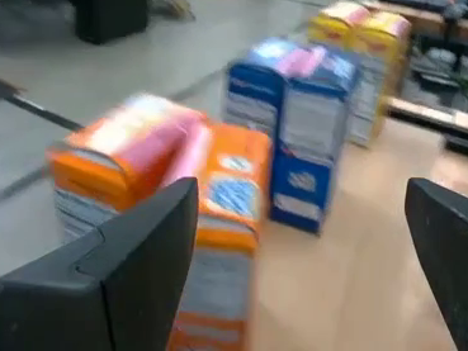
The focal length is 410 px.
Prompt: Is the breadth of the blue box at x=316, y=110 smaller than 20 mm?
Response: no

